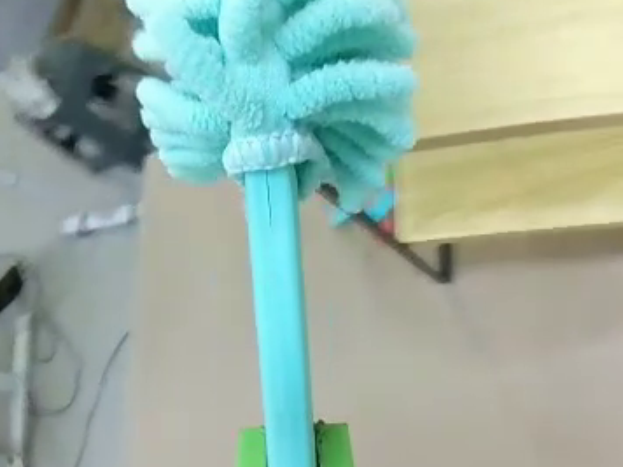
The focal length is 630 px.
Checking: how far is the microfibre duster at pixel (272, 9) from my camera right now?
Looks like 10.6 centimeters.

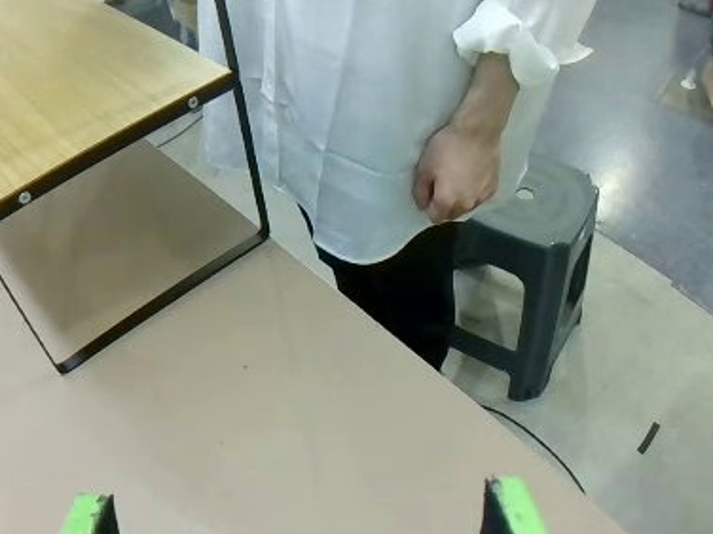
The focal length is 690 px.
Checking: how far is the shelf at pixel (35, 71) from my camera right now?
Looks like 48.3 centimeters.

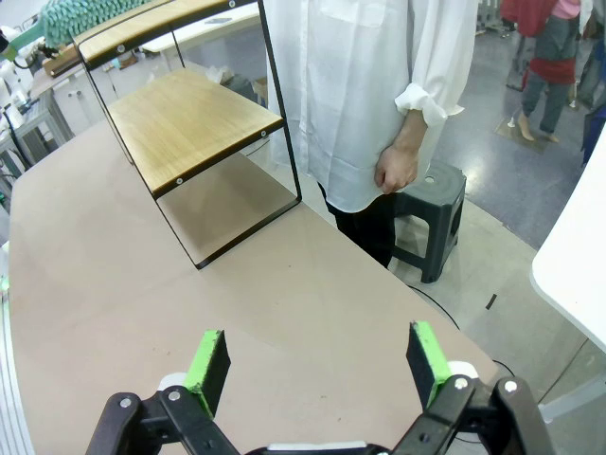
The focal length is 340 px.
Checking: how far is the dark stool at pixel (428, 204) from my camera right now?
Looks like 112.1 centimeters.

